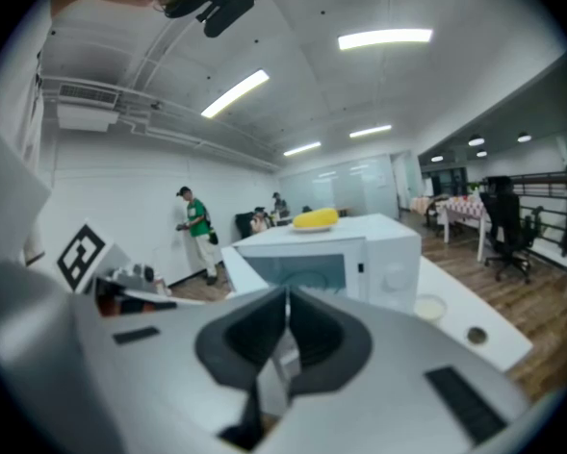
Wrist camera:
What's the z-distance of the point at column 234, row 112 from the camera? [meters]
about 3.05 m

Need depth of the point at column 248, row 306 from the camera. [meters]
about 0.08 m

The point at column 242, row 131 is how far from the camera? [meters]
about 3.12 m

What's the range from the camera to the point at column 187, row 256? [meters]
about 2.71 m

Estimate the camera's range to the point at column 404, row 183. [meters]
about 4.04 m

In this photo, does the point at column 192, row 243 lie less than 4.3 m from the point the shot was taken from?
yes

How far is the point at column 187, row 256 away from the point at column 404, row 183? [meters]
about 6.75 m

